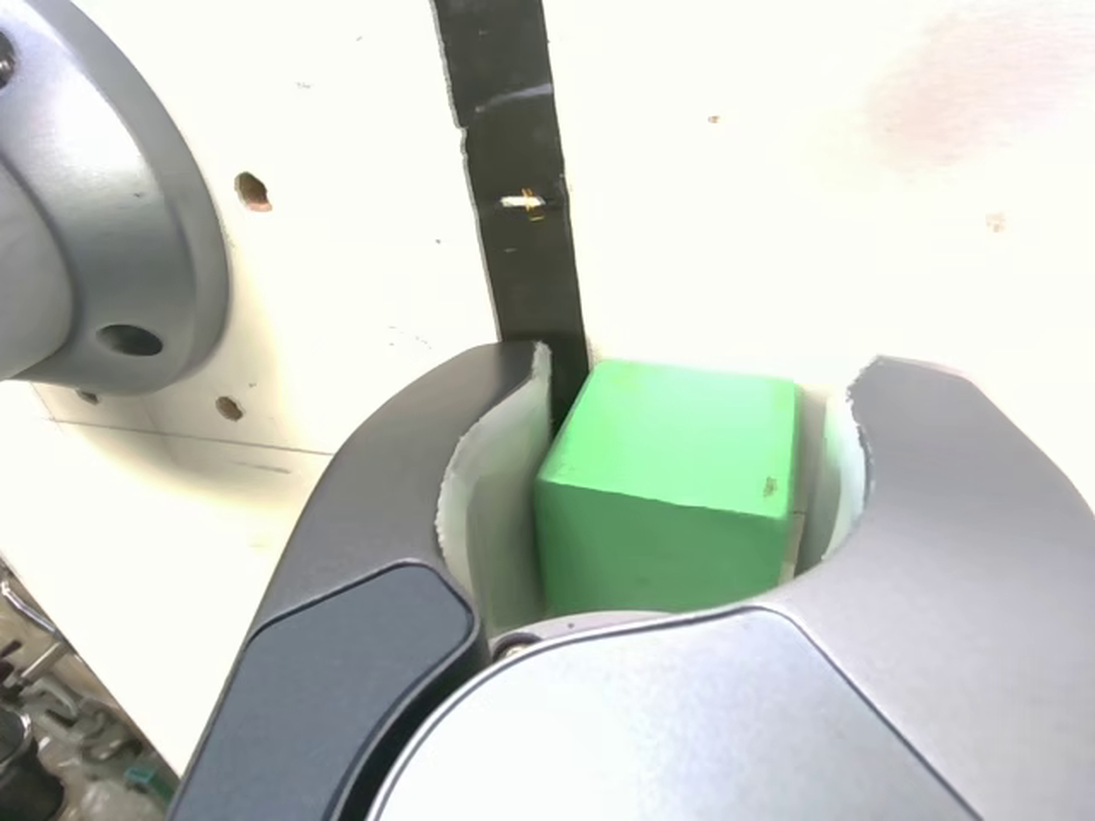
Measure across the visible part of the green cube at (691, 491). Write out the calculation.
Actual size: about 3.9 cm
Edge pixels: (536, 484), (792, 497)
Apparent size = sqrt((792 - 536)^2 + (497 - 484)^2) = 256 px
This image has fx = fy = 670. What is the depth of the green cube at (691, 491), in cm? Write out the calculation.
Depth = focal length * actual size / apparent size = 670 * 3.9 / 256 = 10.2 cm
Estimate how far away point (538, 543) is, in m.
0.114
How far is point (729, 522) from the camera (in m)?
0.099
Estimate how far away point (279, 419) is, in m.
0.184
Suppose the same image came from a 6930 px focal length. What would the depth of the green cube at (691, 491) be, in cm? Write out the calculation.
Depth = focal length * actual size / apparent size = 6930 * 3.9 / 256 = 105.6 cm
